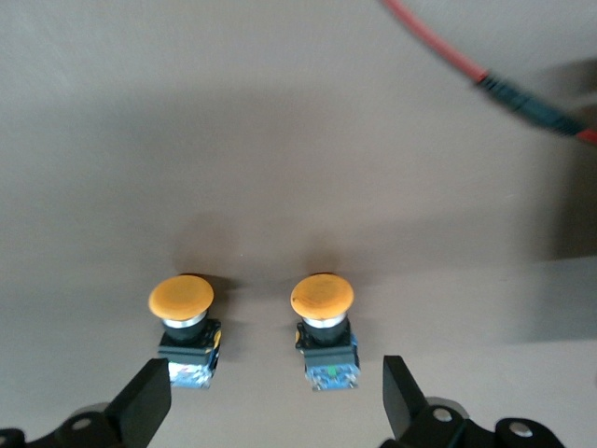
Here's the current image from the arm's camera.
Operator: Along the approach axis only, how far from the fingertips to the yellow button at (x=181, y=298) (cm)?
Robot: 6.4 centimeters
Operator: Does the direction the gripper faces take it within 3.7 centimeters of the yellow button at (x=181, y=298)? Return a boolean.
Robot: false
